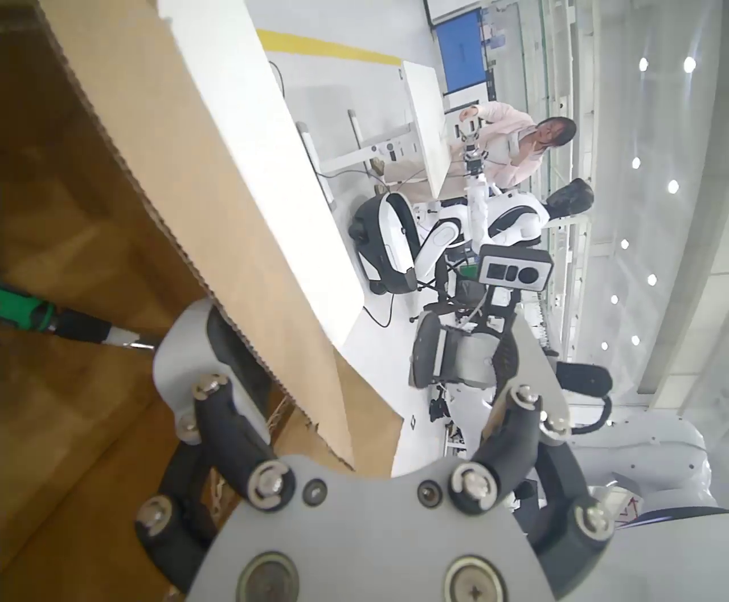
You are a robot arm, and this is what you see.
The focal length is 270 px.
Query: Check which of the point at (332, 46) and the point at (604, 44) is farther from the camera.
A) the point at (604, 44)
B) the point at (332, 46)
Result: A
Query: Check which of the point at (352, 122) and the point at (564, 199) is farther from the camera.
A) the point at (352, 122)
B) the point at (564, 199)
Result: A
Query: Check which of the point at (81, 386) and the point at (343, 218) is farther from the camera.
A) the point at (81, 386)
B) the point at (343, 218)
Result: B
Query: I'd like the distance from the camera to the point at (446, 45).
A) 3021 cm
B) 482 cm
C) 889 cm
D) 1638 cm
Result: B
